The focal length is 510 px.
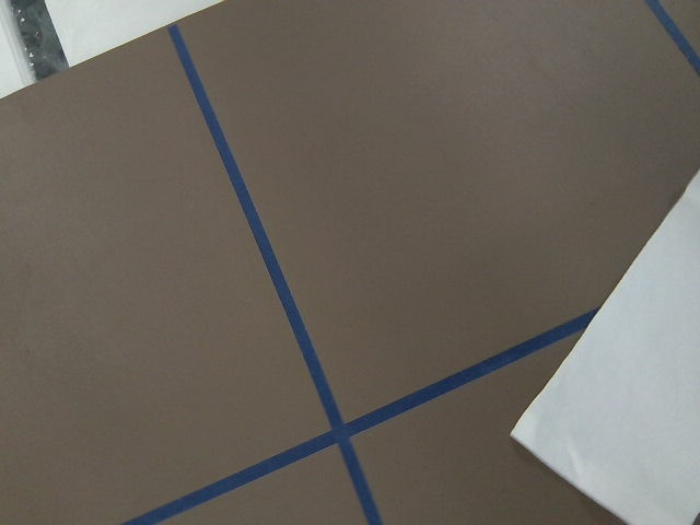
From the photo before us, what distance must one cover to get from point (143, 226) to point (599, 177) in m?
0.377

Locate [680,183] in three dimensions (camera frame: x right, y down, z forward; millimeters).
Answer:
(265, -66, 407)

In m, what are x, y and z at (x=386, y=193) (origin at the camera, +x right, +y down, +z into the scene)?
(0.030, -0.060, 0.420)

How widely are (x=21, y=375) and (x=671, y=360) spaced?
0.499 metres

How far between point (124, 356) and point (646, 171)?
0.444m

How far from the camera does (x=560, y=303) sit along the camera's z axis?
39.1 cm

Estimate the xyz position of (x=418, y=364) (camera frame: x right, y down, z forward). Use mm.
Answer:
(52, 75, 387)

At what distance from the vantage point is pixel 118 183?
436 millimetres

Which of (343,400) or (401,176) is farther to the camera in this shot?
(401,176)

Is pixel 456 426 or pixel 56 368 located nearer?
pixel 456 426

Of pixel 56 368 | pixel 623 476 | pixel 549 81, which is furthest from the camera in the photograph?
pixel 549 81

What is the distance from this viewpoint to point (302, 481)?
0.372 meters

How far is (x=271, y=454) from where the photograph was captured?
1.239 feet

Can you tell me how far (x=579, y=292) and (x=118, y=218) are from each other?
37.8 cm

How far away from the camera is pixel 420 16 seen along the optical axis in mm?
457

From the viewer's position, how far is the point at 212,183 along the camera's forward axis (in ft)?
1.413

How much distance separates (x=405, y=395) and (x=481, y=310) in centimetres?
8.8

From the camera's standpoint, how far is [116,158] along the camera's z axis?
441 mm

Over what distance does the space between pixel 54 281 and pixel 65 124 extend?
0.144 meters

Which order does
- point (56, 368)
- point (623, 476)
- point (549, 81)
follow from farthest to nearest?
1. point (549, 81)
2. point (56, 368)
3. point (623, 476)

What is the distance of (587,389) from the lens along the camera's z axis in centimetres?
37.5

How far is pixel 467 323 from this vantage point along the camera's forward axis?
392mm

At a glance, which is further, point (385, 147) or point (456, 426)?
point (385, 147)
